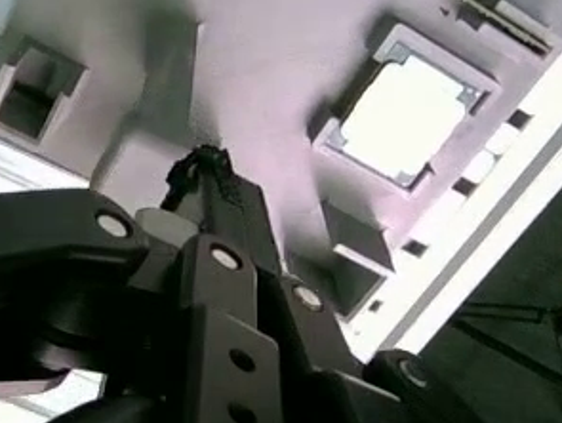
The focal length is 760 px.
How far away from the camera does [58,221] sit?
0.361 feet

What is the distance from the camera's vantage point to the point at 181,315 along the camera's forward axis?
10.3 centimetres

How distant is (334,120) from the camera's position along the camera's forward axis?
0.345 meters

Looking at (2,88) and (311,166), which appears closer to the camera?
(2,88)

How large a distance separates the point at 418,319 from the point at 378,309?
2.3 cm

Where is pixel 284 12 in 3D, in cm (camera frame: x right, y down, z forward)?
(0.1, -8.5, 33.3)

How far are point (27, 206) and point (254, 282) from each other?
40 mm

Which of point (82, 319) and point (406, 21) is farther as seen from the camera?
point (406, 21)

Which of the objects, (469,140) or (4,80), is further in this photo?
(469,140)

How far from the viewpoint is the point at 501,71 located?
35.5cm

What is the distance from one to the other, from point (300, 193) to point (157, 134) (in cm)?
17.4

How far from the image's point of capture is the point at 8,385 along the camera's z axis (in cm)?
10.6

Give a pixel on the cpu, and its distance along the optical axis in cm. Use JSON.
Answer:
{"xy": [404, 115], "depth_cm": 34.4}

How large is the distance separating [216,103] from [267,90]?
2.4cm

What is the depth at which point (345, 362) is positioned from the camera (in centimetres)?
11.9

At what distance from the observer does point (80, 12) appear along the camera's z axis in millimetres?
325

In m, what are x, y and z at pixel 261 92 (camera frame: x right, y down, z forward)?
(-0.010, -0.054, 0.349)

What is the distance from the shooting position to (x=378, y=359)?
12.6 cm

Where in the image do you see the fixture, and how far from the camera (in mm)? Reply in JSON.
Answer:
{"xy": [170, 88], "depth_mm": 254}
